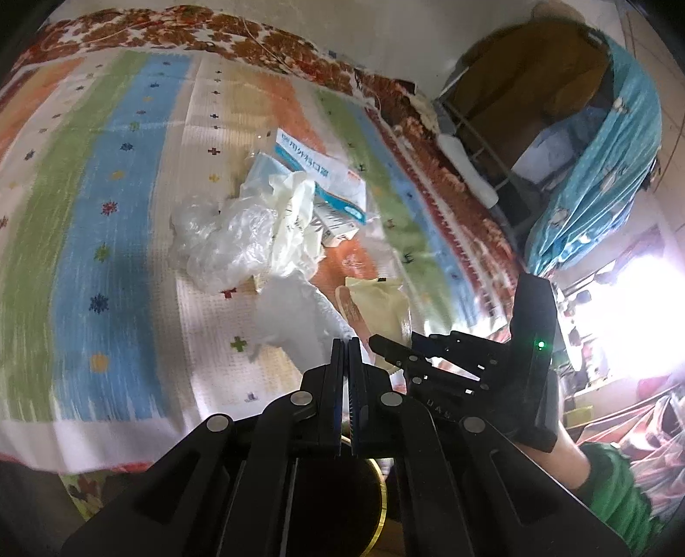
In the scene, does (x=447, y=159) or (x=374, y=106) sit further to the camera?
(x=447, y=159)

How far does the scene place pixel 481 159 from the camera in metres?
1.029

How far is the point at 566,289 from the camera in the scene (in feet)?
7.753

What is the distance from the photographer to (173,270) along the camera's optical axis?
23.7 centimetres

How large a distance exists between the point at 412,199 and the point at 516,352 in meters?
0.565

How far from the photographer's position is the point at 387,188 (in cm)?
58.6

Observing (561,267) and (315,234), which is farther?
(561,267)

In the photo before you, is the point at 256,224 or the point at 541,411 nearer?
the point at 541,411

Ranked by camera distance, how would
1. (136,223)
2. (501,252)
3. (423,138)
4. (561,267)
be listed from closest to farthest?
(136,223)
(501,252)
(423,138)
(561,267)

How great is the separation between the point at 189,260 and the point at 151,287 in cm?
5.3

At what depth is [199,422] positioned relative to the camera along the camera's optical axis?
0.186m

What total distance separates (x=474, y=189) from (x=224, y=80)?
0.957 meters

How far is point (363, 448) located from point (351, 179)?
39.4 cm

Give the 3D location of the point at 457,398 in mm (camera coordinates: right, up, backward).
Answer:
(77, -79, -152)

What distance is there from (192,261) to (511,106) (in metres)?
1.320

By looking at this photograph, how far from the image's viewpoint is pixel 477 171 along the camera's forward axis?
1030 millimetres

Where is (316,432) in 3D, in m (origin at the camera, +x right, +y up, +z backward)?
(-0.008, -0.045, -0.068)

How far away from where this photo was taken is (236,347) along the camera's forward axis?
0.782 feet

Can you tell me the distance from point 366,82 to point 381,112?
0.186m

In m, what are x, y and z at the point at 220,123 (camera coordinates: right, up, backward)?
(-0.215, 0.275, -0.376)

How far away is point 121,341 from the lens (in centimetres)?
17.5

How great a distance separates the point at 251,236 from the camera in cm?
21.4

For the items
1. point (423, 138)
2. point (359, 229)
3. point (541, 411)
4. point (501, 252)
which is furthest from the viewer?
point (423, 138)
